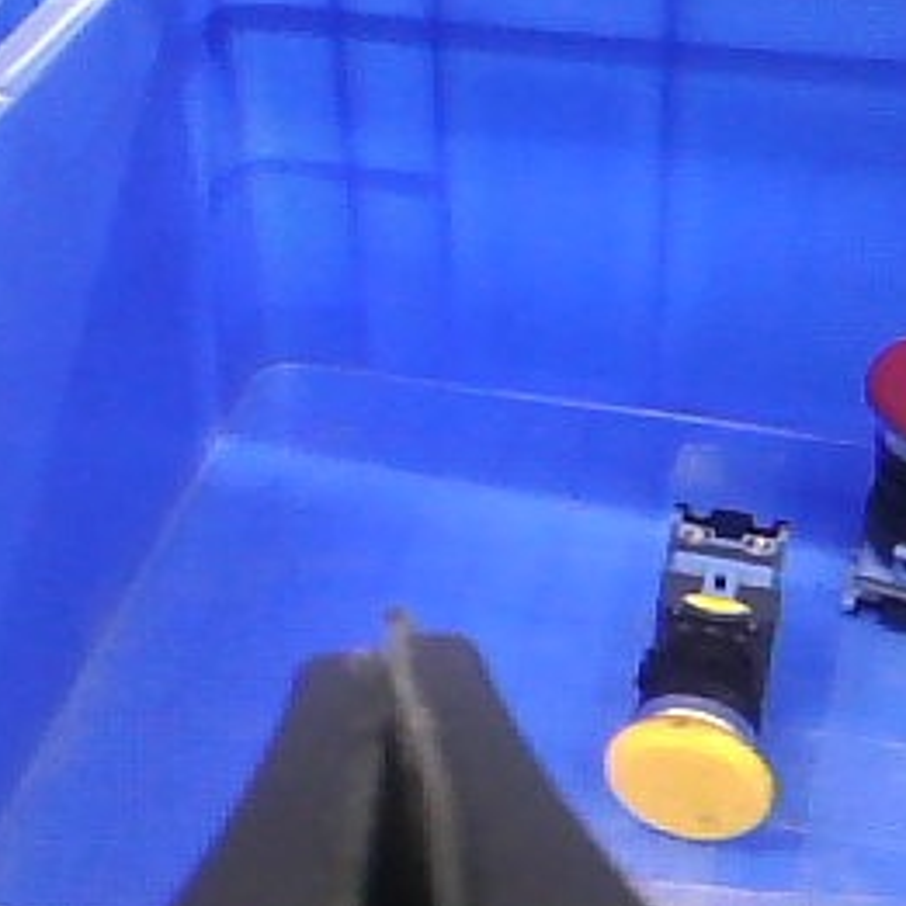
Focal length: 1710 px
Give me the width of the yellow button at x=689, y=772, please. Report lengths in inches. 1.5 inches
